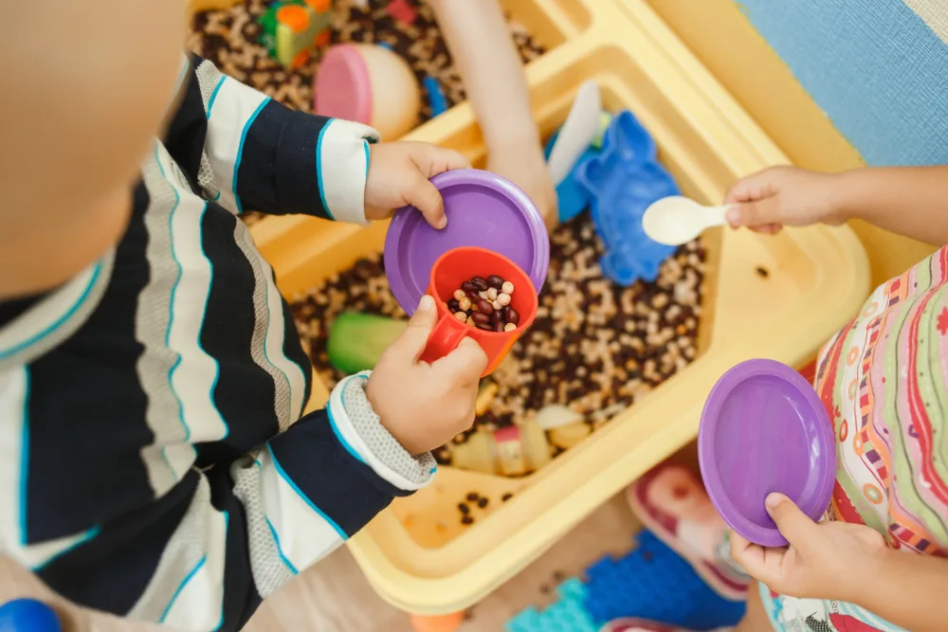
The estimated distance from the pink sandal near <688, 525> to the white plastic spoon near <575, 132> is 29.2 cm.
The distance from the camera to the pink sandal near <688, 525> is 70.3 cm.
